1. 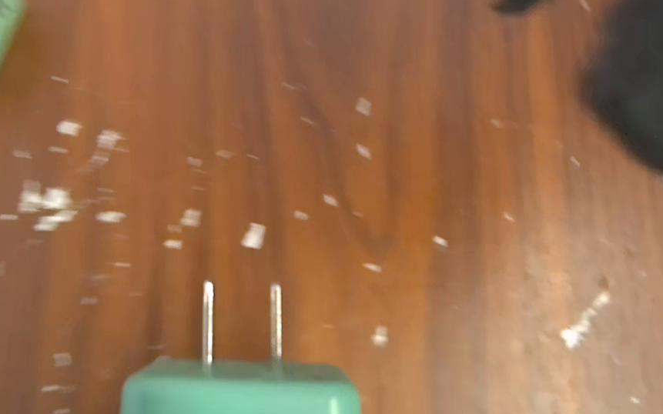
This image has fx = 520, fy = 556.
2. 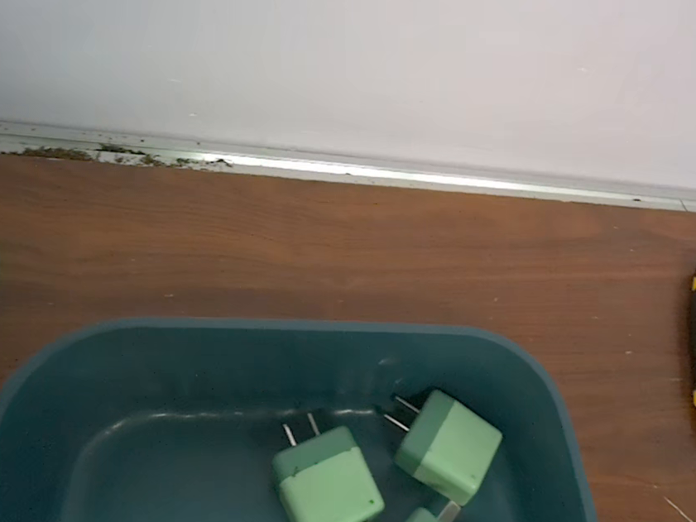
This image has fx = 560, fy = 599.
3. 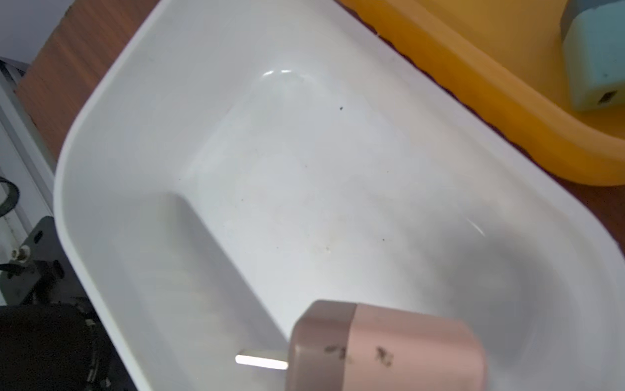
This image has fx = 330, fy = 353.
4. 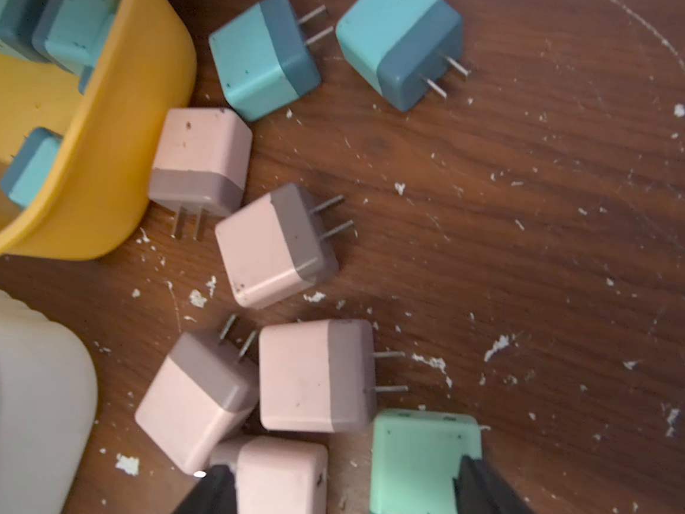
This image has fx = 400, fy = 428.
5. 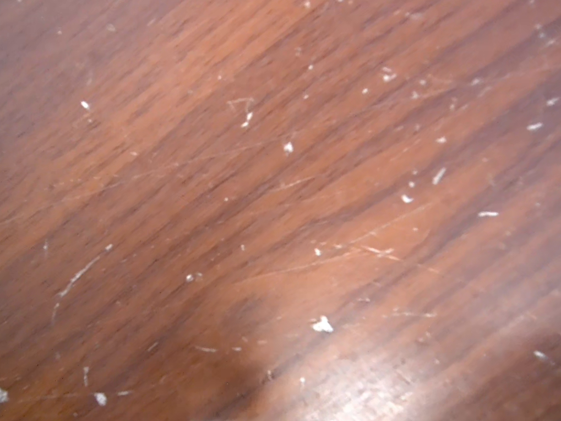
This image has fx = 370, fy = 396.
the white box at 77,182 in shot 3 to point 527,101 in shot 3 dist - 8.3 inches
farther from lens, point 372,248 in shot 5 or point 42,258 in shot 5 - point 372,248 in shot 5
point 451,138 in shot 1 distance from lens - 6.4 inches
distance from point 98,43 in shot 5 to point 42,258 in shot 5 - 2.4 inches
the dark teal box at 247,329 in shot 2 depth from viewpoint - 10.7 inches
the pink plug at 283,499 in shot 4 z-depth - 6.3 inches
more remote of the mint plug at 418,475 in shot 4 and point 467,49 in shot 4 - point 467,49 in shot 4
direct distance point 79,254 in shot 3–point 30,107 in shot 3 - 9.8 inches
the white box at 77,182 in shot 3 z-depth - 7.6 inches
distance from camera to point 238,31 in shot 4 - 8.3 inches
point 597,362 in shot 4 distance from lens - 6.7 inches
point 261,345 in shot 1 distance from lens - 5.7 inches
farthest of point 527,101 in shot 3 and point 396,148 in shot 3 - point 396,148 in shot 3
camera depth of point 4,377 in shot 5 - 3.7 inches
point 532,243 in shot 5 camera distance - 5.1 inches
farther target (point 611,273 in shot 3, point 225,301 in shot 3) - point 225,301 in shot 3
